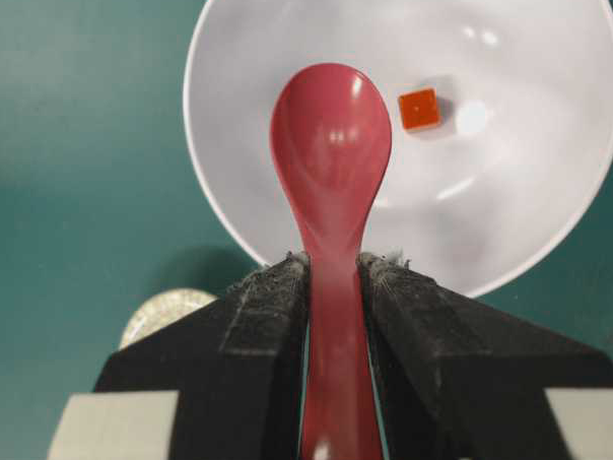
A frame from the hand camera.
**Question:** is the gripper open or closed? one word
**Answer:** Closed

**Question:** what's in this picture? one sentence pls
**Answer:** A dark gripper holds a shiny red spoon-shaped utensil above a white bowl with a small orange block in it, on a dark green surface.

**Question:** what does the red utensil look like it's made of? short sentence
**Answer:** It looks like glossy plastic.

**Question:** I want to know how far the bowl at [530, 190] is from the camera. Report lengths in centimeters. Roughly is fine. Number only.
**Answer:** 24

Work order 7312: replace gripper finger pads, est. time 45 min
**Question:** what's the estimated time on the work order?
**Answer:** 45 min

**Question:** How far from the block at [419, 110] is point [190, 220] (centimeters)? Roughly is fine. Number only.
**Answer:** 12

